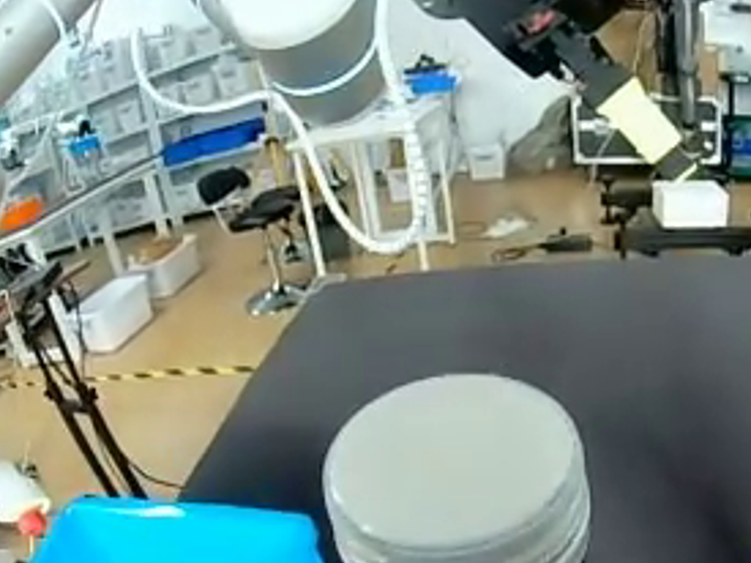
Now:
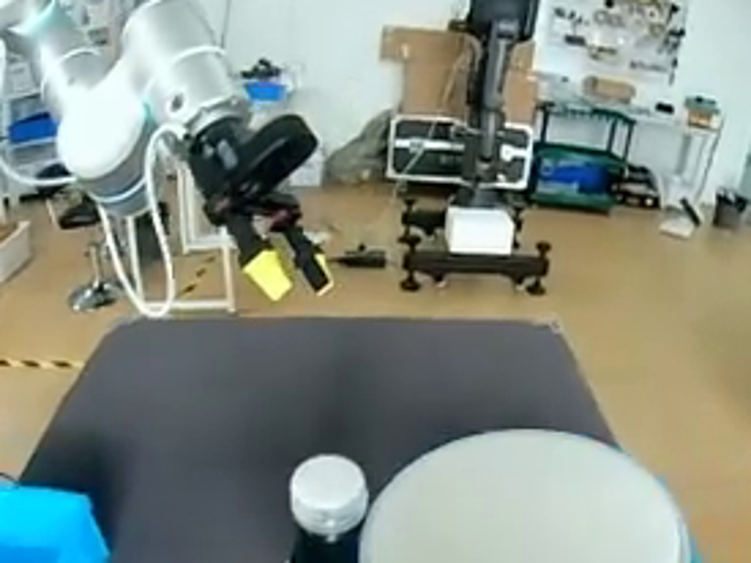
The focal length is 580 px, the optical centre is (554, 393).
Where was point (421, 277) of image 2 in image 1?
[635, 255]
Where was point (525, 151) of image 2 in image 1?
[715, 124]
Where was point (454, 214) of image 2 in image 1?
[662, 188]
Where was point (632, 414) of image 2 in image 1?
out of view
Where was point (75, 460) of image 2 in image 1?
[272, 456]
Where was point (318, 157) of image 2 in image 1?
[497, 149]
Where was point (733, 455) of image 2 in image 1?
out of view
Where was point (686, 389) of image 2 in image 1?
out of view
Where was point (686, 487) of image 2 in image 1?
out of view
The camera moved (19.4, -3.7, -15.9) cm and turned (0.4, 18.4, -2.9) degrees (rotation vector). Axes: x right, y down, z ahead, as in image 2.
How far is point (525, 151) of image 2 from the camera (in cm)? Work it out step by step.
Same point in image 1: (715, 124)
Lens distortion: too large to triangulate
Depth by eye ≈ 349.8 cm
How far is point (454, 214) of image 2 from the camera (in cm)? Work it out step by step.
Same point in image 1: (662, 188)
Lens distortion: too large to triangulate
Depth by eye ≈ 251.1 cm
